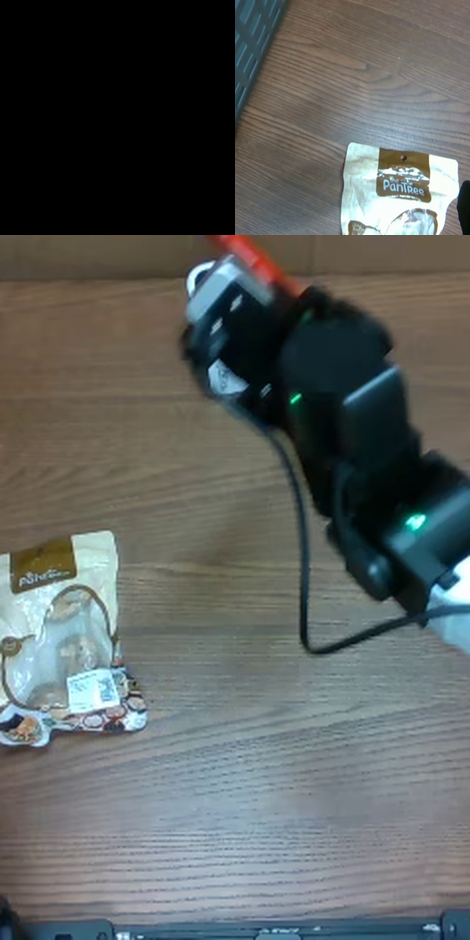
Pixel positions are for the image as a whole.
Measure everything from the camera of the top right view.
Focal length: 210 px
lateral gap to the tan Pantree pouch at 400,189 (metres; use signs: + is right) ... +0.08
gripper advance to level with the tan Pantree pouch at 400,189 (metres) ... 0.13
